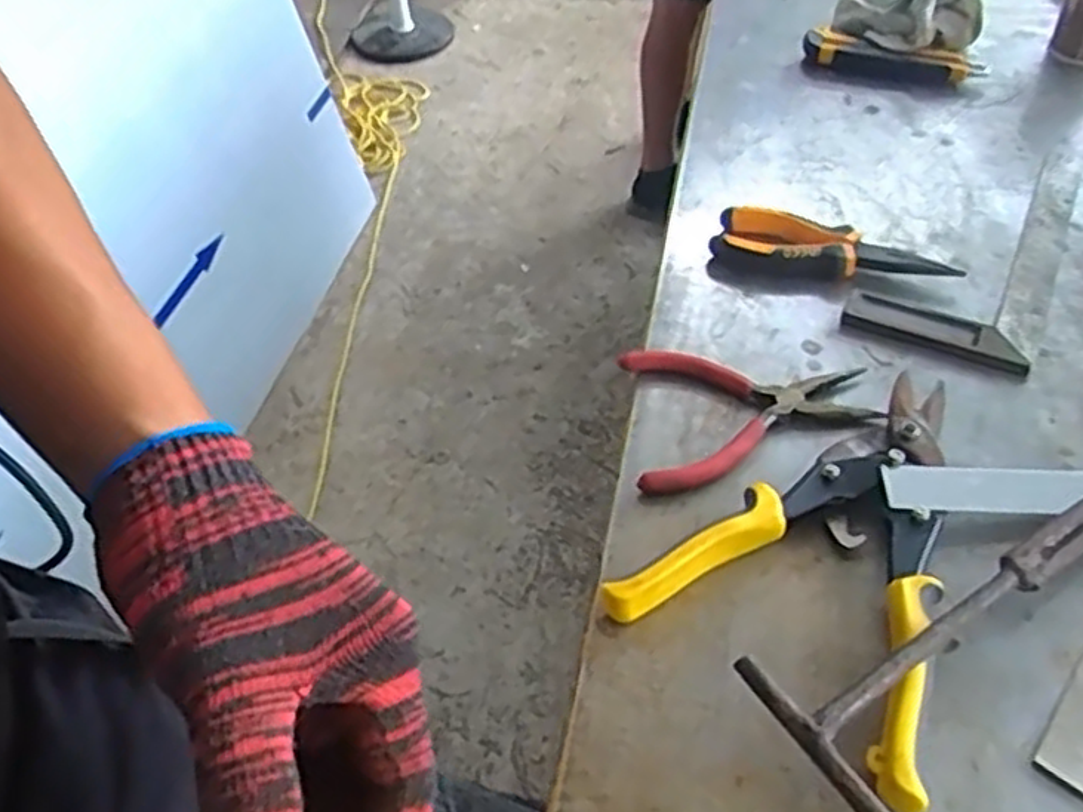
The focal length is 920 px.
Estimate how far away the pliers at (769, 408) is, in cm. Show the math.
Opposite edges: (618, 361), (884, 418)
True size parallel to the image plane ≈ 15.8 cm
Size in pixels = √((884 − 618)² + (418 − 361)²) = 272 px
Distance from the camera = focal length × true size ÷ size in pixels = 920 × 15.8 ÷ 272 = 53.4 cm
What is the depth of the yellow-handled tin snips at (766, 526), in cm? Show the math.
Opposite edges: (901, 372), (899, 811)
True size parallel to the image plane ≈ 22.3 cm
Size in pixels = √((901 − 899)² + (811 − 372)²) = 439 px
Distance from the camera = focal length × true size ÷ size in pixels = 920 × 22.3 ÷ 439 = 46.7 cm
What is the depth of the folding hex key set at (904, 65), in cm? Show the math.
Opposite edges: (802, 40), (983, 75)
True size parallel to the image plane ≈ 15.8 cm
Size in pixels = √((983 − 802)² + (75 − 40)²) = 184 px
Distance from the camera = focal length × true size ÷ size in pixels = 920 × 15.8 ÷ 184 = 79.0 cm
